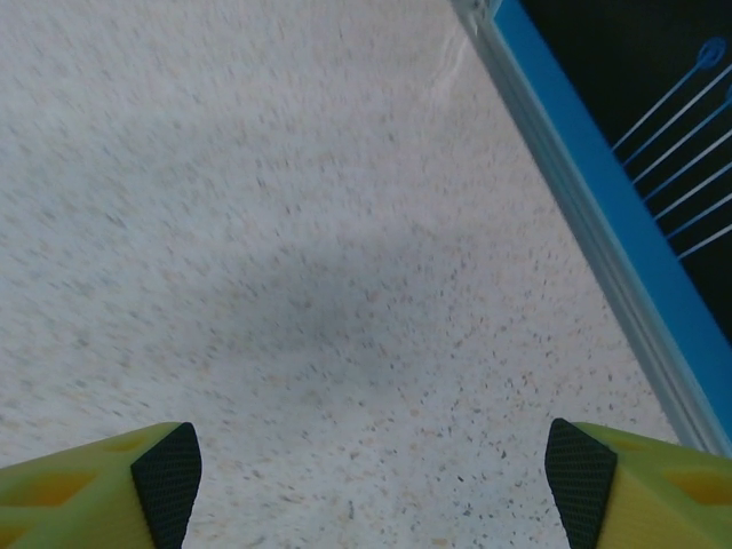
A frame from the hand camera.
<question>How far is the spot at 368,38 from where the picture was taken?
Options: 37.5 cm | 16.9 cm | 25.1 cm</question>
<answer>37.5 cm</answer>
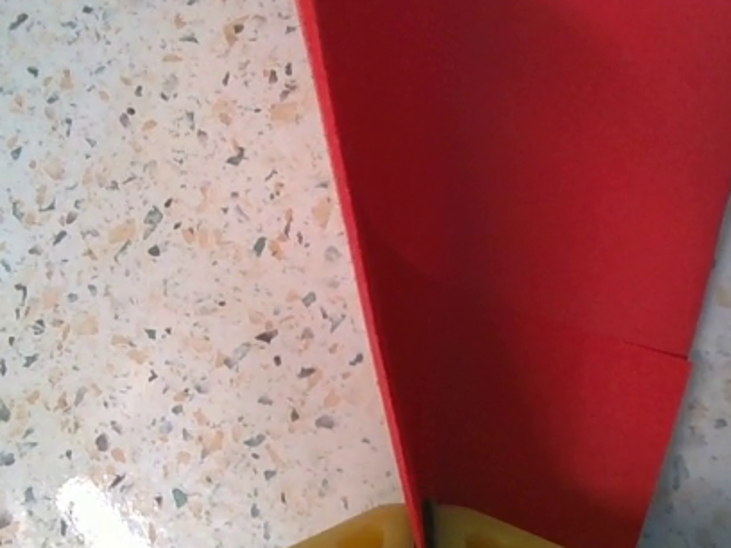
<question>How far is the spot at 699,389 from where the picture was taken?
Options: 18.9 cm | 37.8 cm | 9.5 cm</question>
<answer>9.5 cm</answer>
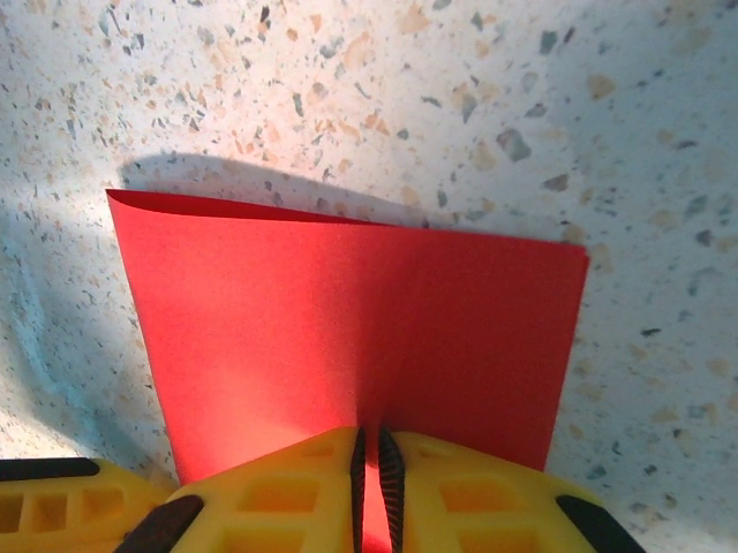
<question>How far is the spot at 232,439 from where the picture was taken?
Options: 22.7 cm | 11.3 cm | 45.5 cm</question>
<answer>11.3 cm</answer>
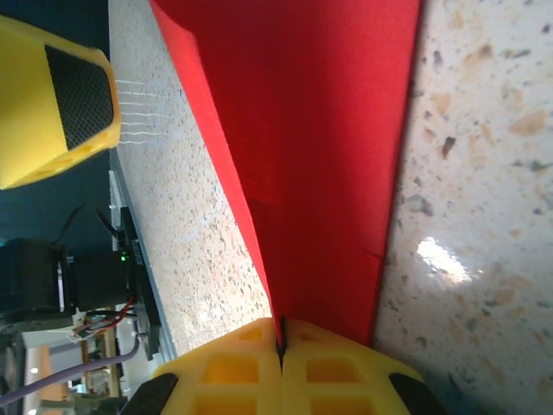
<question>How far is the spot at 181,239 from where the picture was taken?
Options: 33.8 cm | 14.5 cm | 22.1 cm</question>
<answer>22.1 cm</answer>
